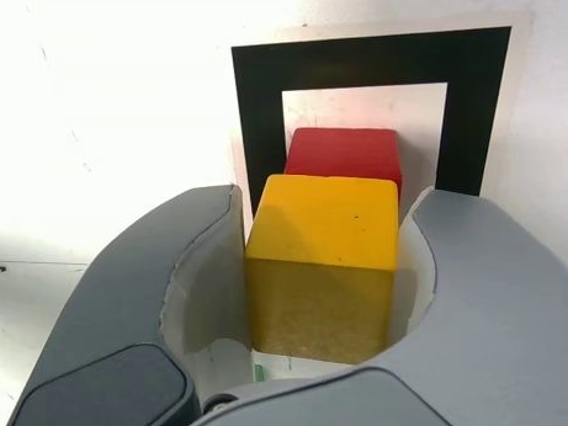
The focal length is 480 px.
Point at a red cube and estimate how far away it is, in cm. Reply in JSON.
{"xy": [323, 150], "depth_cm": 17.5}
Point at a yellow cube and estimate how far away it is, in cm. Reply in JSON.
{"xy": [320, 251], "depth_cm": 11.5}
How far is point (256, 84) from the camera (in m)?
0.19
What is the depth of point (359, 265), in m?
0.11
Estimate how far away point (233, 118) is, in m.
0.20
